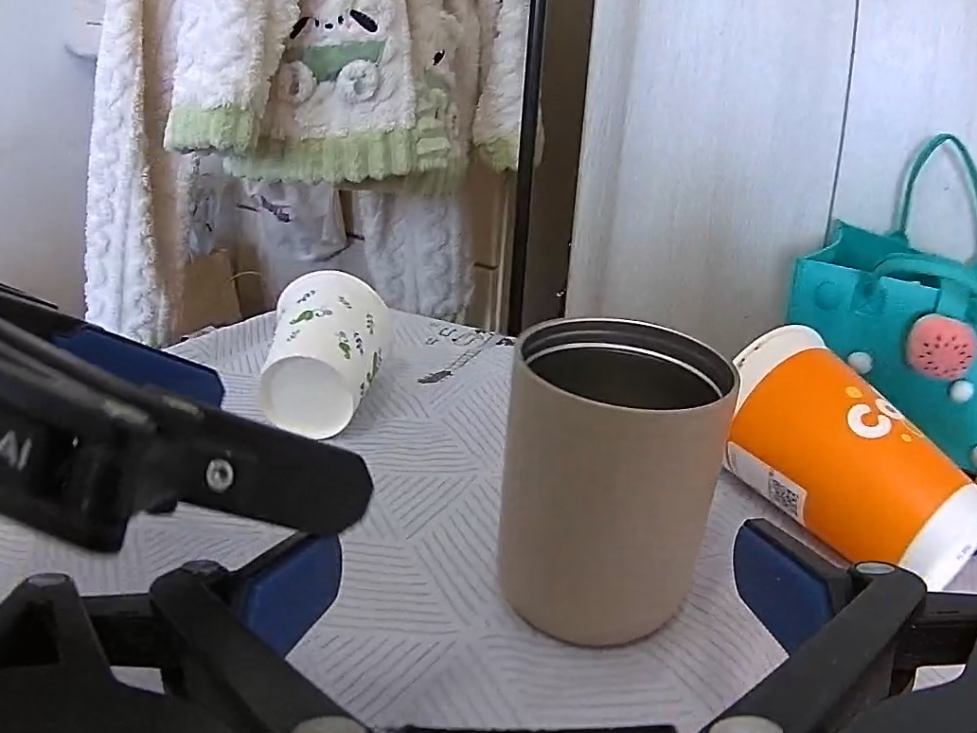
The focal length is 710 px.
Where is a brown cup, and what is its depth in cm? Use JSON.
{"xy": [623, 411], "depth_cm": 20.1}
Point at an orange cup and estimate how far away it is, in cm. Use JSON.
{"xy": [818, 440], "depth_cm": 29.4}
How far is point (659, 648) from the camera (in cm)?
24.6
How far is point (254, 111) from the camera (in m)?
0.639
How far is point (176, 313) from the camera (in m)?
0.950
